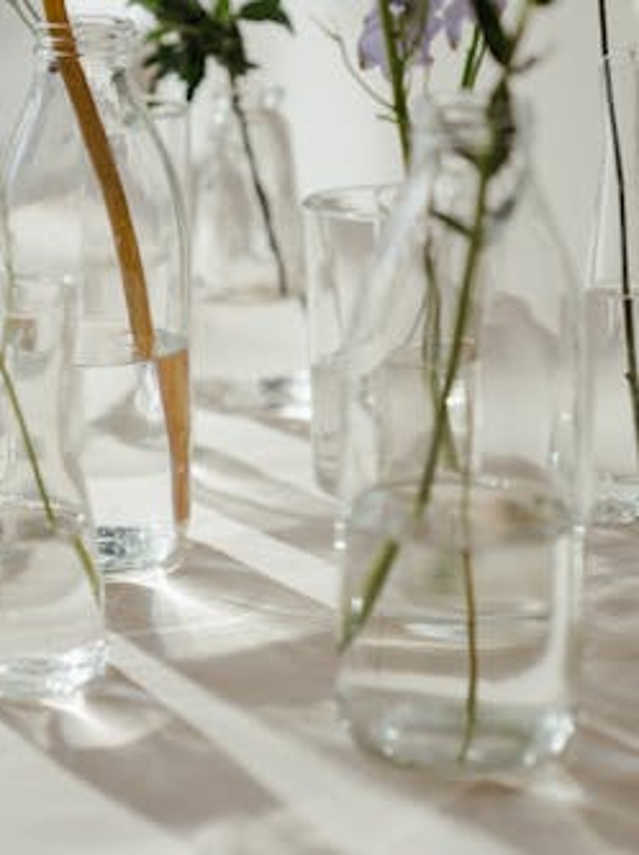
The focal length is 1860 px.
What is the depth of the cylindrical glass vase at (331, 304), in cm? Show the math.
Endpoints: (379, 184), (319, 486)
Actual span ≈ 17.0 cm
Span in pixels = √((379 - 319)² + (486 - 184)²) = 308 px
Distance from the camera = focal length × actual span / span in pixels = 1860 × 17.0 / 308 = 102.7 cm
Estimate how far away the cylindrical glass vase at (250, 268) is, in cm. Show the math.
Endpoints: (246, 80), (252, 411)
Actual span ≈ 23.0 cm
Span in pixels = √((252 - 246)² + (411 - 80)²) = 331 px
Distance from the camera = focal length × actual span / span in pixels = 1860 × 23.0 / 331 = 129.2 cm
